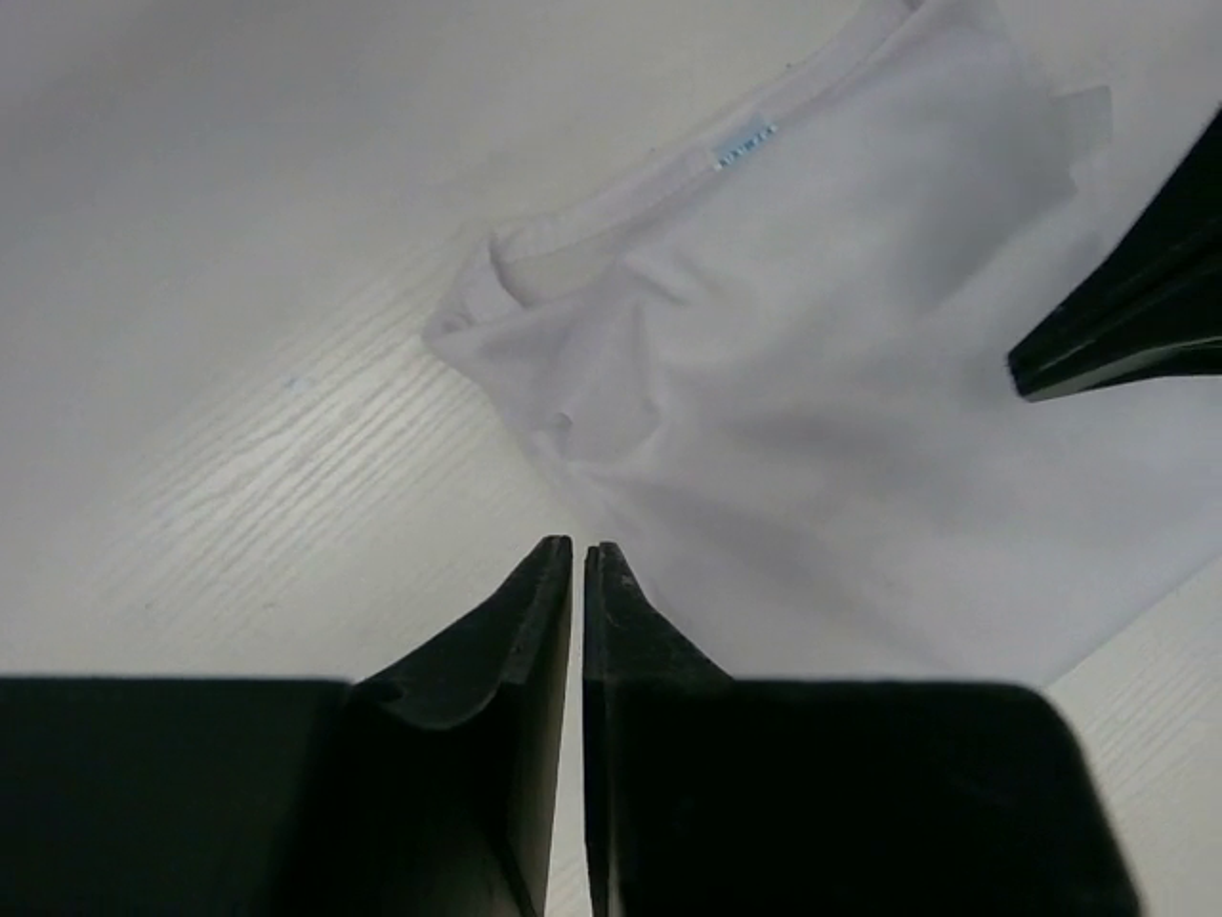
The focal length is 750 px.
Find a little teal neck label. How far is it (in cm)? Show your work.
Pixel: (745, 142)
Edge pixels: (716, 163), (768, 124)
Size in the image = √((768 − 716)² + (163 − 124)²) = 65 px
Actual size ≈ 2.2 cm
Distance = focal length × actual size / size in the image = 750 × 2.2 / 65 = 25.4 cm
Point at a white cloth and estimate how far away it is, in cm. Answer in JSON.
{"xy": [745, 348], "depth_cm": 24.0}
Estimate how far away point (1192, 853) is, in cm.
27.5
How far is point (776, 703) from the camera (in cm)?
3.3
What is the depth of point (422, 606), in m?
0.248
